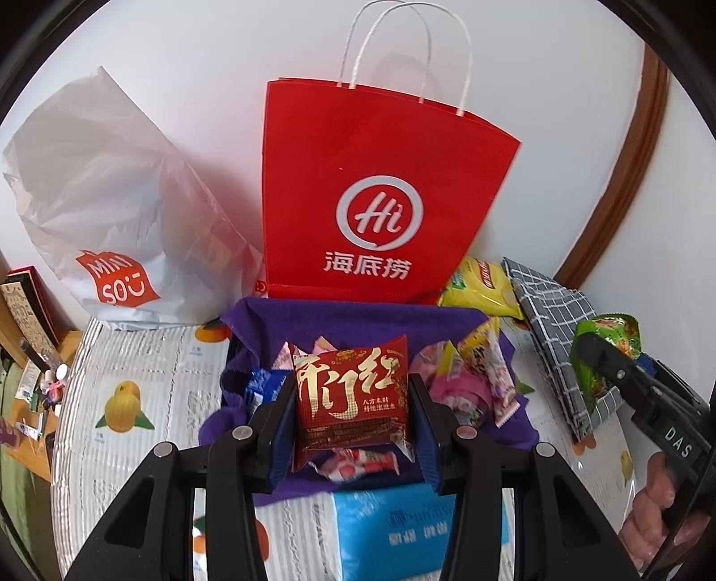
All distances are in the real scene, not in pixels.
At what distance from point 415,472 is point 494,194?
0.28 meters

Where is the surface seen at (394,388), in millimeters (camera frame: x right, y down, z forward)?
(15, 29, 98)

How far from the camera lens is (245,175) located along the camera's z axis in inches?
12.05

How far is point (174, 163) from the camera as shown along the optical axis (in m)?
0.18

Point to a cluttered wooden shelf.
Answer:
(31, 379)

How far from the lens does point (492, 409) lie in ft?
0.85

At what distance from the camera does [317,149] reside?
0.20 meters

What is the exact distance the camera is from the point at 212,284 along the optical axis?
27.2 cm

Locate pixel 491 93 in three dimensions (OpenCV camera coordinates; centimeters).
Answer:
(19.2, -30.2, 25.5)

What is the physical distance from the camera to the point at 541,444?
64 millimetres

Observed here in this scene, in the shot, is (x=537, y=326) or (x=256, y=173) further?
(x=537, y=326)

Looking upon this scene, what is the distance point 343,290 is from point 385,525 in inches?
9.92

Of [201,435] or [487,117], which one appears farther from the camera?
[487,117]

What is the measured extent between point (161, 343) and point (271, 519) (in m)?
0.24

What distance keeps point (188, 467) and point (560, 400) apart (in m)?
0.47

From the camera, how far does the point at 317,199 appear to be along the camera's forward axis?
0.772 feet

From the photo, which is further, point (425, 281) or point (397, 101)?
point (425, 281)

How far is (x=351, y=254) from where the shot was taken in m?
0.29
